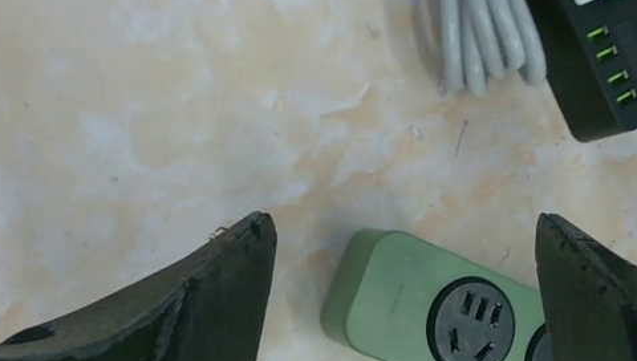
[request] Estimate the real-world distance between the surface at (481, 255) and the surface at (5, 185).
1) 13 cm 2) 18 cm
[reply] 2)
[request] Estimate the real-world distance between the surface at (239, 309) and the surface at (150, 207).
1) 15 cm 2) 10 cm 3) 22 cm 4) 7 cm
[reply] 2)
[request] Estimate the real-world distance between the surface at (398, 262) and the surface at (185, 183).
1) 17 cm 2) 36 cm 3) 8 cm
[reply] 3)
